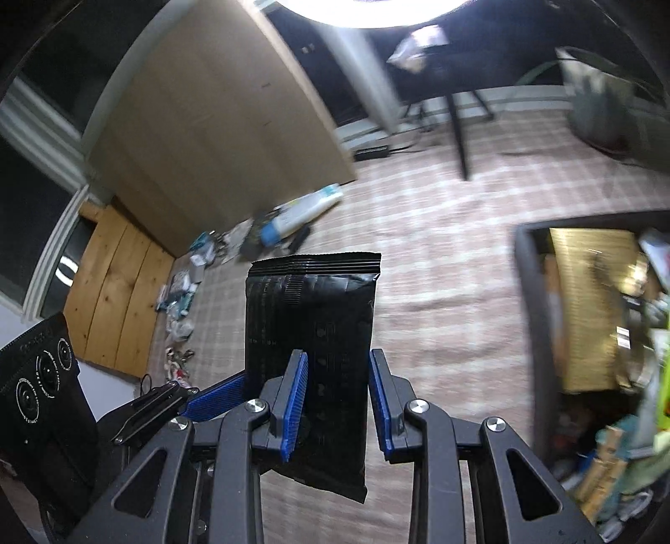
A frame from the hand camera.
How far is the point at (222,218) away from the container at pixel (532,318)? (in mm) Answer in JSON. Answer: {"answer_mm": 552}
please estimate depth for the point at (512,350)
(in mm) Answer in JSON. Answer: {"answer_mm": 194}
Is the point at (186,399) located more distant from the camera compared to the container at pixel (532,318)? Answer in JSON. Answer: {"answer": false}
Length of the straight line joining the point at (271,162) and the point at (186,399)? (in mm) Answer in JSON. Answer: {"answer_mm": 380}
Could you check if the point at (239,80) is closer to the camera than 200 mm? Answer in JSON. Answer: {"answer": false}
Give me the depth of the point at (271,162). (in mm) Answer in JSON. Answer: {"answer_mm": 384}
